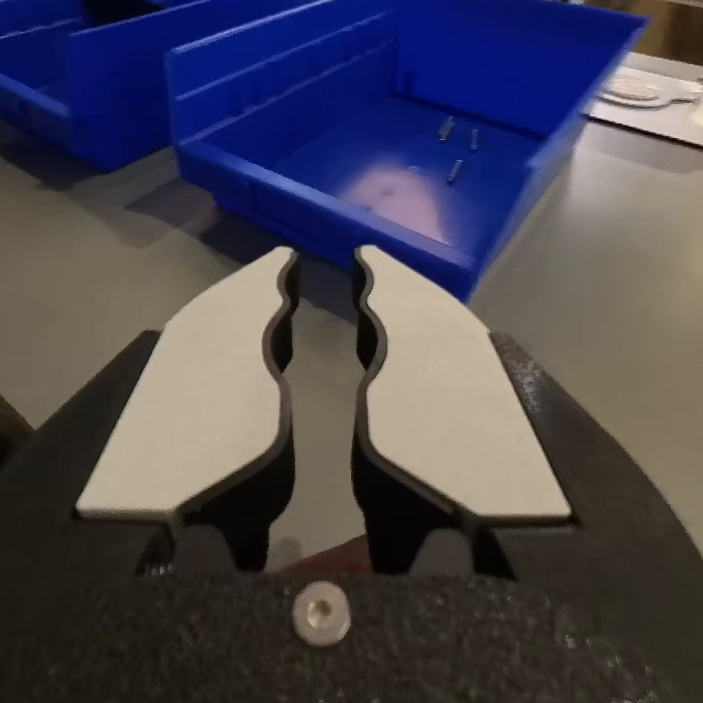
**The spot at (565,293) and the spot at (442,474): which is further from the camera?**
spot at (565,293)

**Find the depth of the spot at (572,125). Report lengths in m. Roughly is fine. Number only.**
0.24

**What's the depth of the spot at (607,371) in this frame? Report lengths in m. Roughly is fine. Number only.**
0.25

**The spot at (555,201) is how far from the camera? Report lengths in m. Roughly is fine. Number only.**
0.35

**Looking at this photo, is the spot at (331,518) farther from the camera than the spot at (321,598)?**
Yes

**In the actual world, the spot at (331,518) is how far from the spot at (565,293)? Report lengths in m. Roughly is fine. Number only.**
0.19

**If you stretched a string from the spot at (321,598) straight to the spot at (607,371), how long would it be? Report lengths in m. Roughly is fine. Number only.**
0.24

